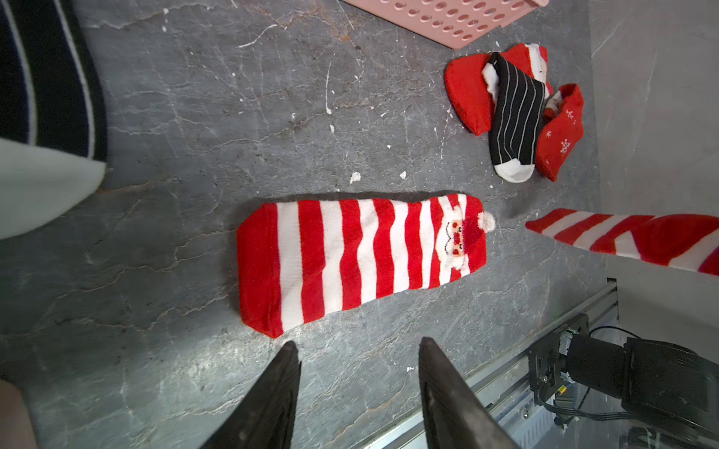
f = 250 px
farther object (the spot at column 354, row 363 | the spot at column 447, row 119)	the spot at column 447, row 119
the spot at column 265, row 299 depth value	15.1cm
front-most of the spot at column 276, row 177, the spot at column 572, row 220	the spot at column 276, row 177
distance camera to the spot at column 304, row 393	17.2cm
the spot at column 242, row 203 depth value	15.6cm
